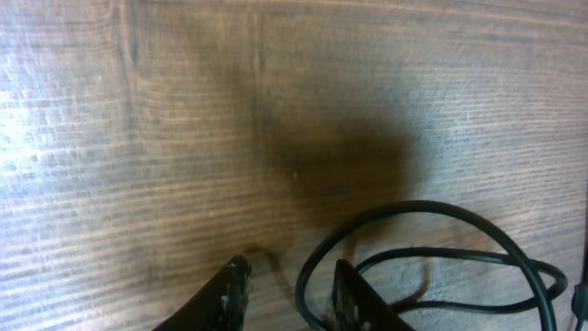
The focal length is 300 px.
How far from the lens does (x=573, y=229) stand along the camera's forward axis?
0.182 metres

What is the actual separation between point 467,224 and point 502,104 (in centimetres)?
5.9

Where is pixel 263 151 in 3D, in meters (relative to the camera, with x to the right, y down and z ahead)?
(-0.010, -0.005, 0.099)

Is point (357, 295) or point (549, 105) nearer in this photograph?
point (357, 295)

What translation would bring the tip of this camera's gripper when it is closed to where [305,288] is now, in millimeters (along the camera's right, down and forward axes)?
(5, 13, 19)

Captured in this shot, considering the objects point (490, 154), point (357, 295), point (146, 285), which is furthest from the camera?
point (490, 154)

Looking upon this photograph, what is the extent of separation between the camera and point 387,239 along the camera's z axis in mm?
126

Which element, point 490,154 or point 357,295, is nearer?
point 357,295

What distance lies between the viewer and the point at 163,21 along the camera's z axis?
8.2cm

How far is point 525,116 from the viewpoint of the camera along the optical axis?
0.483 feet

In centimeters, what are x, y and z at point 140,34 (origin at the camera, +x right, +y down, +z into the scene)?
(-4.2, -3.6, 8.1)

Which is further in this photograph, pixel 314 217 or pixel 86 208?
pixel 314 217

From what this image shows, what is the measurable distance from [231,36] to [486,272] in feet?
0.546

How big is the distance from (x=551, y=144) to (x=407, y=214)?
0.101 metres

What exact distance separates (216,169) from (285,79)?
3.7 cm

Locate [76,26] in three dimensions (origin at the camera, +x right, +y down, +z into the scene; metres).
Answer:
(-0.056, -0.036, 0.075)

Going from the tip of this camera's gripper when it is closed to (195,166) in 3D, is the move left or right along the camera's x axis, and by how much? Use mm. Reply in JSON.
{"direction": "left", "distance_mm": 30}

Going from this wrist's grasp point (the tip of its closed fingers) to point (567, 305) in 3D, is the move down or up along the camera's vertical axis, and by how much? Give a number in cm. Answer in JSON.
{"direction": "down", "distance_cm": 5.7}

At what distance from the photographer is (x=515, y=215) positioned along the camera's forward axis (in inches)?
6.19

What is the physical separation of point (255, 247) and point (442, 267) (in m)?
0.094

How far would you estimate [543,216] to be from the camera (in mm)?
167

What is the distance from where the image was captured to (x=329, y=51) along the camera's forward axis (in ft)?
0.336

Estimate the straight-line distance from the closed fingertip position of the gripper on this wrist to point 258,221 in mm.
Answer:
20

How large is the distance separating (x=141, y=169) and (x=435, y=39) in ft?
0.387

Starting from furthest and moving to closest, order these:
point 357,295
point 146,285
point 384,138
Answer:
point 384,138 > point 146,285 > point 357,295

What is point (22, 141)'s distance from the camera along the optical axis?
0.075m

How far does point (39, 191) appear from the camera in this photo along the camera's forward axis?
0.078 m
